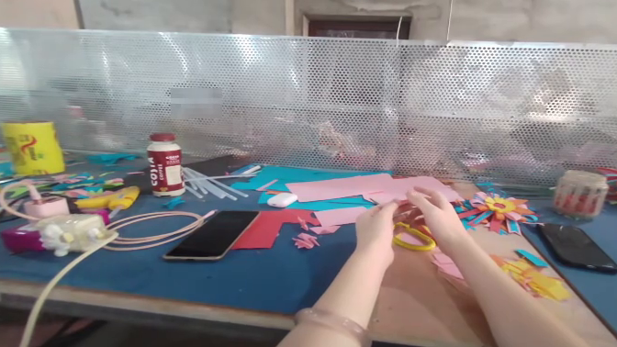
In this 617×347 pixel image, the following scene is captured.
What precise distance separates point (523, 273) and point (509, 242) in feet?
0.33

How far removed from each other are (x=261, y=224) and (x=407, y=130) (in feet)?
1.67

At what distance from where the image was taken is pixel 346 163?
2.931 feet

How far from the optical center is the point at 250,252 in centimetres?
44.9

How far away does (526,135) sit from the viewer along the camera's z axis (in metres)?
0.67

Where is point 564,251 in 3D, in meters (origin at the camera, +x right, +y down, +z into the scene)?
(0.402, 0.167, 0.399)

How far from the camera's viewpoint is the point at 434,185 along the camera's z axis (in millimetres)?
690

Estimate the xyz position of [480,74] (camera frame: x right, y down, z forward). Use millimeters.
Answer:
(440, -340, 649)

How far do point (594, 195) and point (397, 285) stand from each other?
0.49 m

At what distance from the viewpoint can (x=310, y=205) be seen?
61.6 centimetres

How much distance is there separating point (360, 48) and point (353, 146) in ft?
1.19

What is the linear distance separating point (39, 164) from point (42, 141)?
82 millimetres

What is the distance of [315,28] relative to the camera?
2602 mm

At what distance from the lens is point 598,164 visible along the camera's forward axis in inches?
25.87

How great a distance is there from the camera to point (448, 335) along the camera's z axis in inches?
10.92

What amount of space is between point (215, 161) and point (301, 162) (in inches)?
10.74

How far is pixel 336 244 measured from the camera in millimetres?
455

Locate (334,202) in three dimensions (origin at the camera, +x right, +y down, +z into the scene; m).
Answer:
(0.057, 0.082, 0.623)
